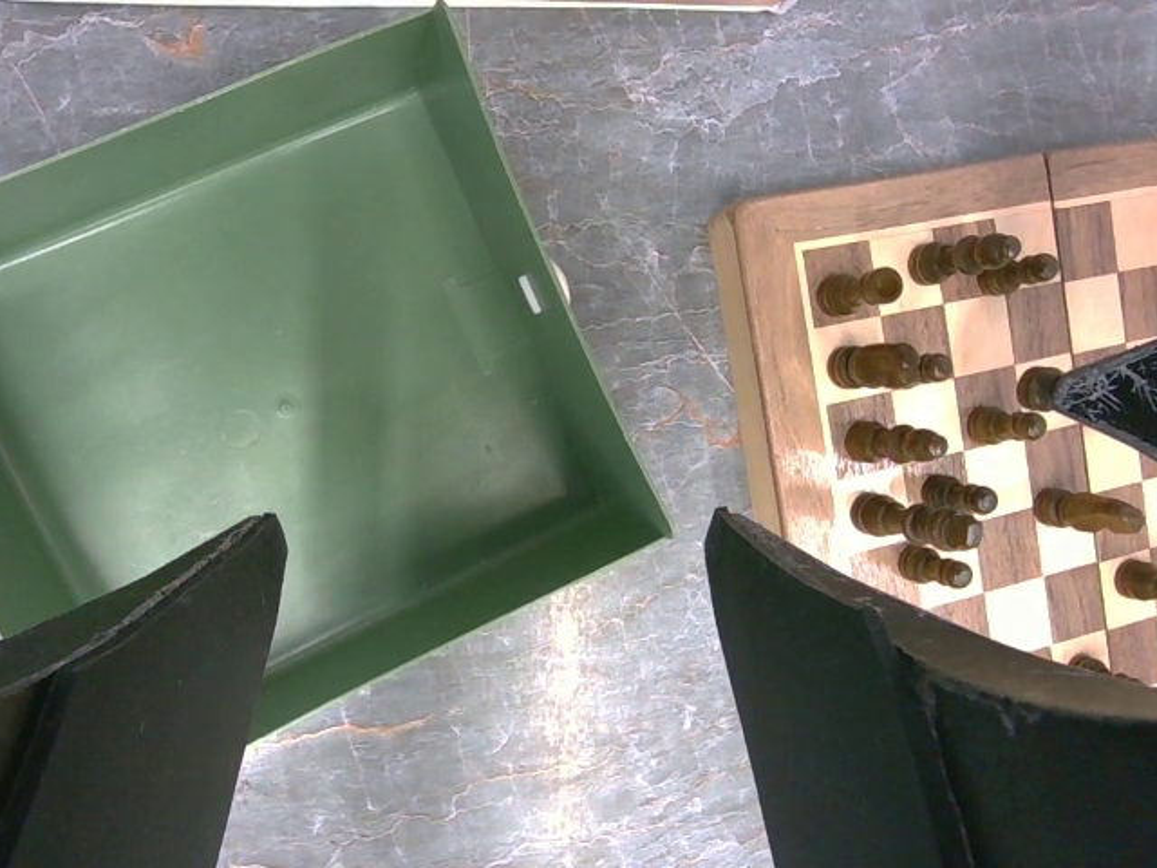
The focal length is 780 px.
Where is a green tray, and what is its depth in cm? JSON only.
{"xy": [223, 324], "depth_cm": 28.5}
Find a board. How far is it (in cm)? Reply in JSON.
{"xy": [1091, 203], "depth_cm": 32.8}
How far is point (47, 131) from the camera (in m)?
0.271
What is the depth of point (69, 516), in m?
0.278
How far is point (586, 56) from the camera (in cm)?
30.8
